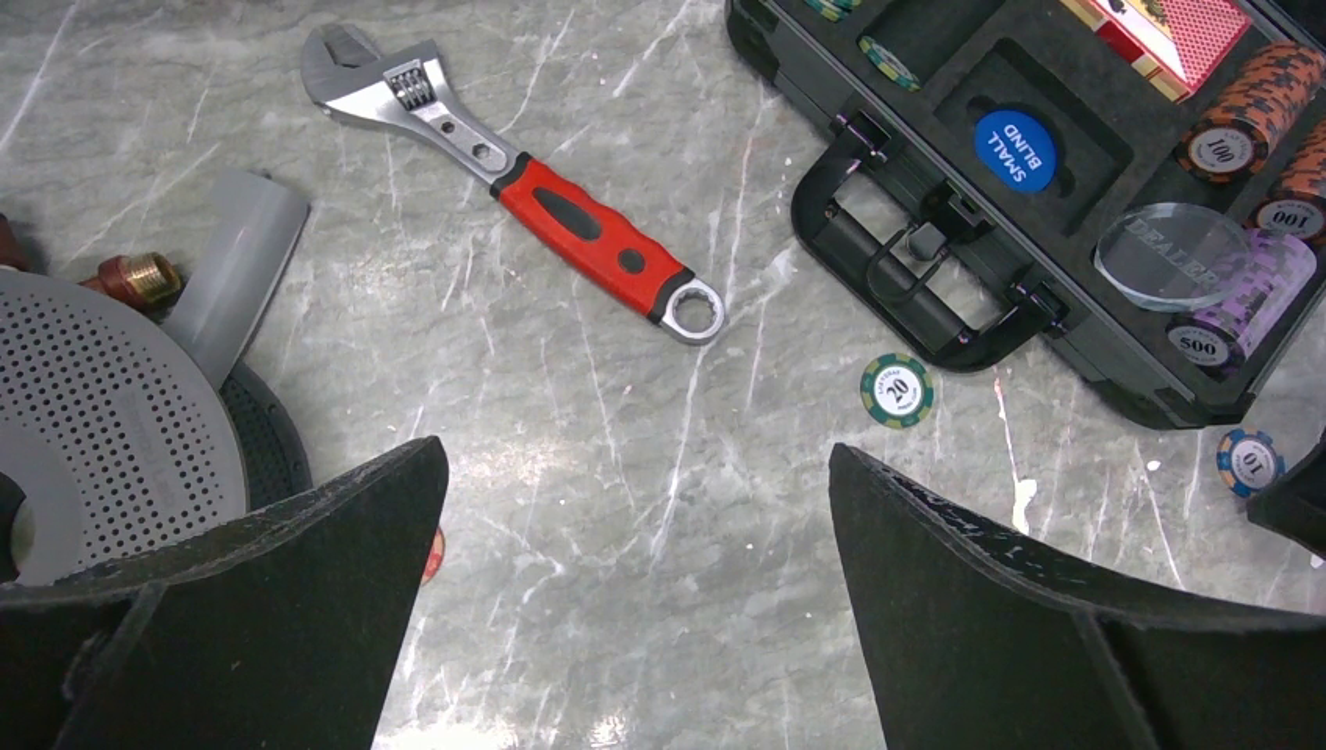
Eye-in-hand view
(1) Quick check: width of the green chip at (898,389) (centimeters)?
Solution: The width across the green chip at (898,389) works out to 4.1 cm.
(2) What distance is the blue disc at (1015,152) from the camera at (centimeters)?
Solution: The estimated depth of the blue disc at (1015,152) from the camera is 35.1 cm.
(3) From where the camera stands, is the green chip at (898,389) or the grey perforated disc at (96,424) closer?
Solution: When the green chip at (898,389) and the grey perforated disc at (96,424) are compared by distance to the camera, the closer is the grey perforated disc.
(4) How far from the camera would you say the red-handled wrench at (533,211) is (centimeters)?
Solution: The red-handled wrench at (533,211) is at a depth of 33.7 cm.
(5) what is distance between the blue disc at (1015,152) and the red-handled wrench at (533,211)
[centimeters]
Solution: The distance from the blue disc at (1015,152) to the red-handled wrench at (533,211) is 25.2 cm.
